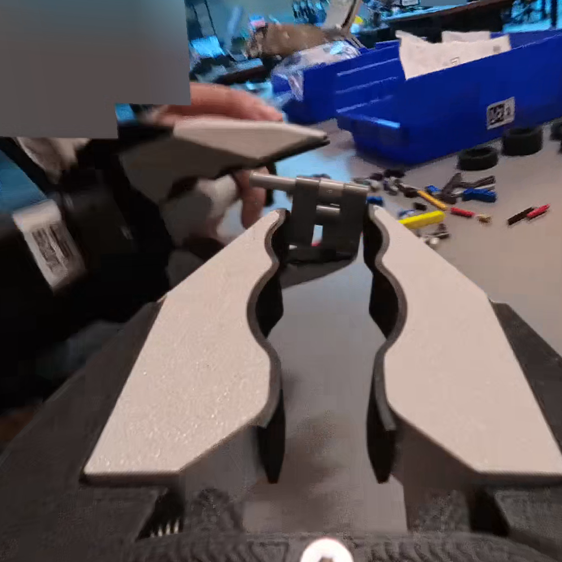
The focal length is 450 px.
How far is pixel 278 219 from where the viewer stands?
0.124m

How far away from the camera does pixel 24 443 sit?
72 mm

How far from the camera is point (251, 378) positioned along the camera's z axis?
3.11 inches

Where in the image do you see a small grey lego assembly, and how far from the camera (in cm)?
(321, 220), 14.7 cm

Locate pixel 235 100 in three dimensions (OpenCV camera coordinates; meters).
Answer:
(-0.021, -0.092, 0.228)

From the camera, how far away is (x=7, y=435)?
1.268 feet

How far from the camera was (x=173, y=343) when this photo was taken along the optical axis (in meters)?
0.087

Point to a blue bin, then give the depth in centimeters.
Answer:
[459, 104], 50.9 centimeters

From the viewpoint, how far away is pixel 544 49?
0.501 meters

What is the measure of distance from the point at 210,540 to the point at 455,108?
21.95 inches

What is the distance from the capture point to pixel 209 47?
489.0cm

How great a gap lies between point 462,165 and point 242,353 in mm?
471

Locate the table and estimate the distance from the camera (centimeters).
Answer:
[547, 274], 28.8 centimeters

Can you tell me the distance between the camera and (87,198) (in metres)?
0.236

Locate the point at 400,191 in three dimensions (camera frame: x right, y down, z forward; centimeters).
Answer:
(13.2, -9.8, 47.6)
